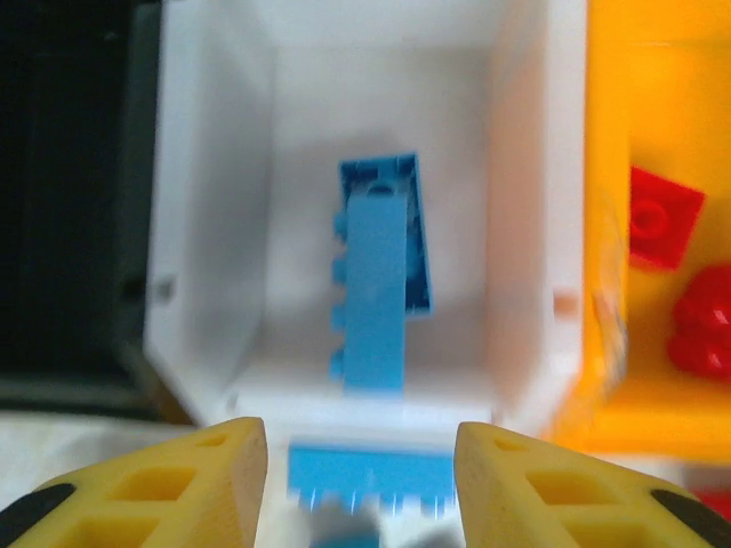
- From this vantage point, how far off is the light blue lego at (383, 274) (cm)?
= 14.3
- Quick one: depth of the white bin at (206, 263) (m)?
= 0.143
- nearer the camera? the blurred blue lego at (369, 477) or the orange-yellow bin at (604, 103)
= orange-yellow bin
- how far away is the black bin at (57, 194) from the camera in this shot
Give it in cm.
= 21.3
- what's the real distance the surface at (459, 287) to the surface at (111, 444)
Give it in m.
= 0.178
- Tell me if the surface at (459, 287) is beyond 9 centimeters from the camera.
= Yes.
